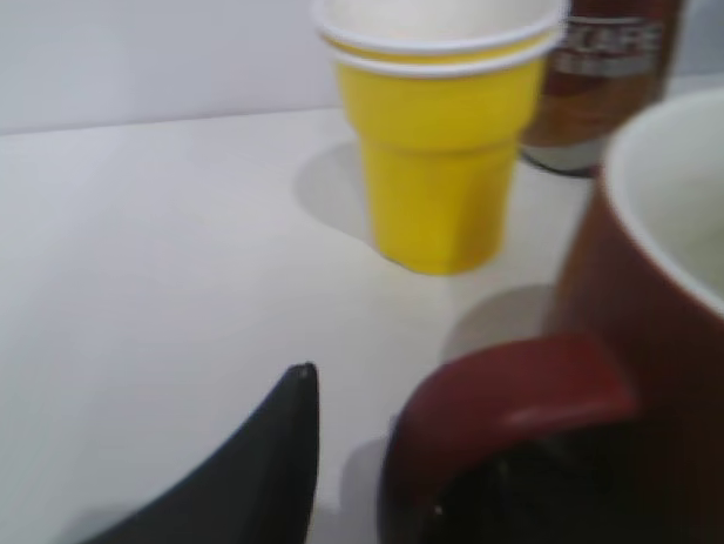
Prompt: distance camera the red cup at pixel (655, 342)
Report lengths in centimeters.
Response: That's 8.0 centimeters.

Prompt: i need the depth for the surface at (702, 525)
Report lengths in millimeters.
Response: Depth: 81 millimeters.

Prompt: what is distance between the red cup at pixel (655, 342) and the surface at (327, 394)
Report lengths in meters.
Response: I'd say 0.102 meters.

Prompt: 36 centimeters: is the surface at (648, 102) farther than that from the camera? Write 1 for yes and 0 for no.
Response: 0

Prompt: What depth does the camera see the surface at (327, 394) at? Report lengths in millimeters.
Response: About 165 millimeters.

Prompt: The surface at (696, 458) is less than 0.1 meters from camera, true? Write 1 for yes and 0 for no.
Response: 1

